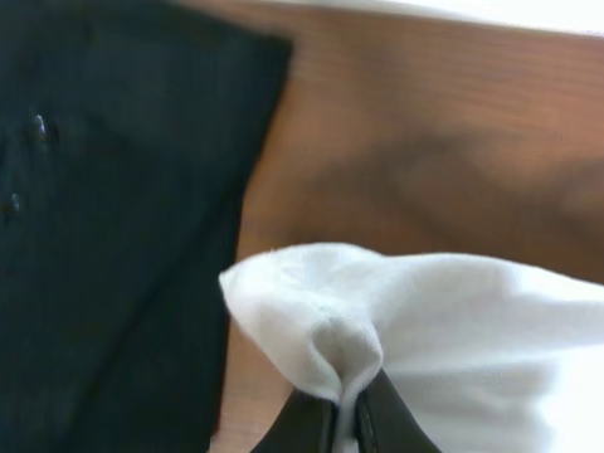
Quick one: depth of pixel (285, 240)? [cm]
I'd say 19.8 centimetres.
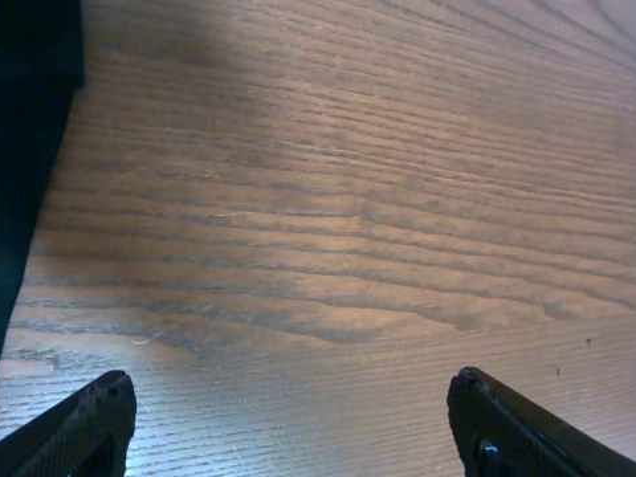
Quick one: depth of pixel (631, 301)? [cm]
I'd say 35.2 centimetres.
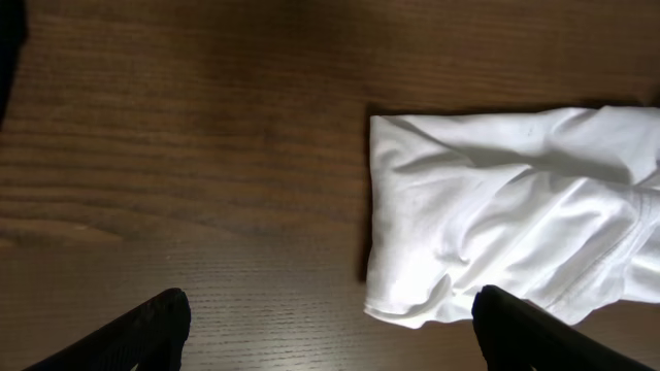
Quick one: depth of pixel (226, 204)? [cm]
I'd say 23.2 centimetres.
